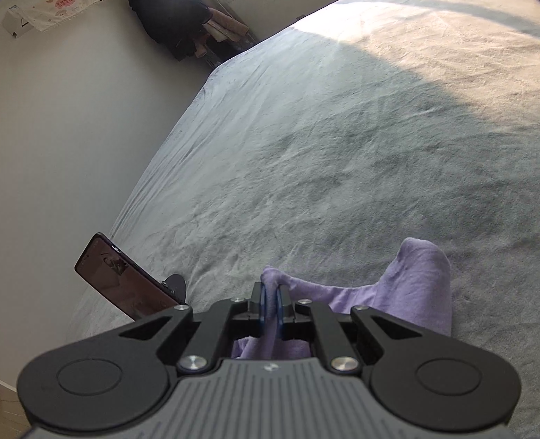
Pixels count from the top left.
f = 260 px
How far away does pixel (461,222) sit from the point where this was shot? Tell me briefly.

16.0 centimeters.

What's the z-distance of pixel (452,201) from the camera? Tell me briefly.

Maybe 17.2 centimeters.

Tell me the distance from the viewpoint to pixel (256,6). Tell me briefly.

Roughly 177.2 centimeters from the viewpoint.

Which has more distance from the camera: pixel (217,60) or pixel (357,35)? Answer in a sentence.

It would be pixel (217,60).

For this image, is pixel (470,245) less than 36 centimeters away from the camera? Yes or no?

Yes

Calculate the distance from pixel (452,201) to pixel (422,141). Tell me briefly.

Just about 8.2 centimeters.

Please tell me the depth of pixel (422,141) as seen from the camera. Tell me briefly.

Maybe 22.2 centimeters.

